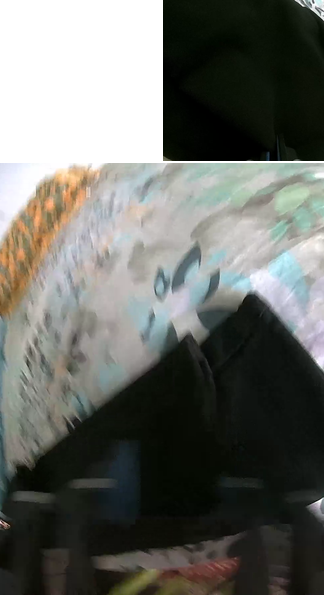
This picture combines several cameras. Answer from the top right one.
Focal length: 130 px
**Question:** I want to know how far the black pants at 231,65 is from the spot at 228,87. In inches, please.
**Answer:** 0.8 in

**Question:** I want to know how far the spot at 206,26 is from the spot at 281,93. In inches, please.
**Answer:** 4.1 in

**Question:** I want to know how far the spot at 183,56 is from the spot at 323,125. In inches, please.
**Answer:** 6.6 in

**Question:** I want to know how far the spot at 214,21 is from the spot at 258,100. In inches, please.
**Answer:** 3.6 in

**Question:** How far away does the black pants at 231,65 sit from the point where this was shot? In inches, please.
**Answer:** 4.6 in

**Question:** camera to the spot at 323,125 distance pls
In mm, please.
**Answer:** 126 mm

